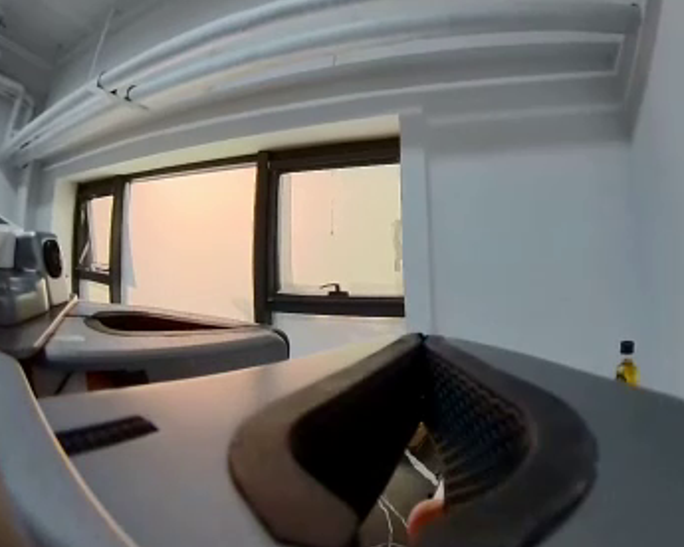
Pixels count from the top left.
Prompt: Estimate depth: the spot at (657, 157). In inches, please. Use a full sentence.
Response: The camera's distance to the spot at (657, 157) comes out to 25.4 inches.

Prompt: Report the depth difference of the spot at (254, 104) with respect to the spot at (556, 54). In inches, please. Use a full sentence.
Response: Seen from the camera, the spot at (254, 104) lies further off than the spot at (556, 54) by about 26.7 inches.

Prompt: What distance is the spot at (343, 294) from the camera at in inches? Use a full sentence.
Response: The distance from the camera to the spot at (343, 294) is 68.0 inches.

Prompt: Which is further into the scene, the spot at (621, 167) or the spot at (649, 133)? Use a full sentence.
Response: For the spot at (621, 167) versus the spot at (649, 133), the deeper object is the spot at (621, 167).

